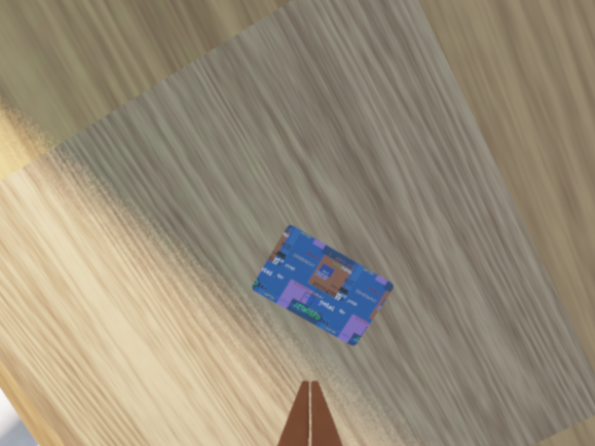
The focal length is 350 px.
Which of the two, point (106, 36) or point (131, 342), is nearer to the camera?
point (106, 36)

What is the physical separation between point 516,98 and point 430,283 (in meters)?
0.134

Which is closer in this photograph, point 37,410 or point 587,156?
point 587,156

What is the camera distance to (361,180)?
0.777ft

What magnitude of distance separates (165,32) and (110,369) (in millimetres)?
236

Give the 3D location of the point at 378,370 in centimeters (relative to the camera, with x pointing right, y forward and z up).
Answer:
(6.0, 25.6, -10.8)

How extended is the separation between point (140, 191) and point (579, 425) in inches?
14.25

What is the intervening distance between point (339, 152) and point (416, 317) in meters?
0.128

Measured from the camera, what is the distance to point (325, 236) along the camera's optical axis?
24.3cm

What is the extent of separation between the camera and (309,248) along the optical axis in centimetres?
24.3

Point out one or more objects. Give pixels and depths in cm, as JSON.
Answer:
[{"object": "card", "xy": [322, 286], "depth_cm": 24.7}]

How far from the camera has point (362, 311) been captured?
0.249 meters

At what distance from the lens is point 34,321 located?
255mm

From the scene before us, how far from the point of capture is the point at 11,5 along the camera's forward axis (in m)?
0.226

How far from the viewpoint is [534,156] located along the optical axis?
233 millimetres

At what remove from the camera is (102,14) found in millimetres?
225

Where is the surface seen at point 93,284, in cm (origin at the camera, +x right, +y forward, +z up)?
(-14.3, 25.0, -4.3)
